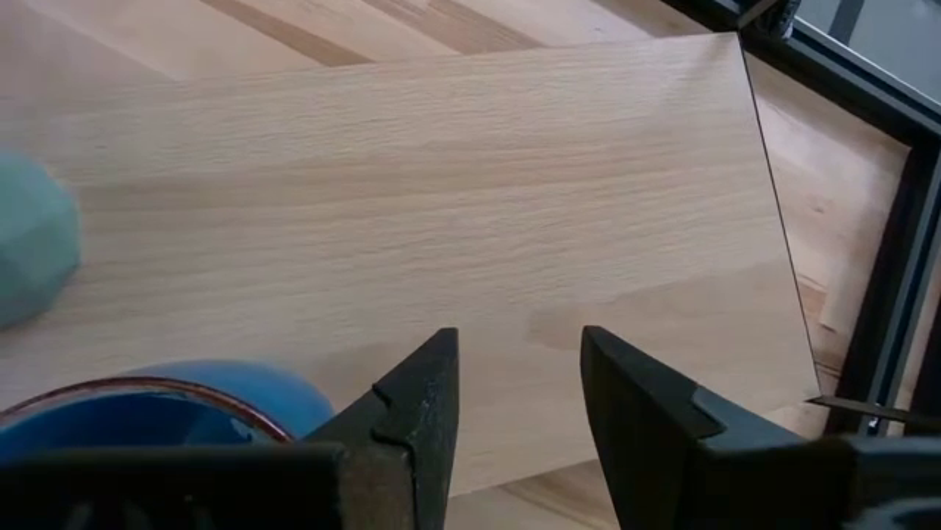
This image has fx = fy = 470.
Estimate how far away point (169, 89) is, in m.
0.200
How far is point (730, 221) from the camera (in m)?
0.245
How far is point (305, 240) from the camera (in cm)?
20.5
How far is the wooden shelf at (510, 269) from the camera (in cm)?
21.6
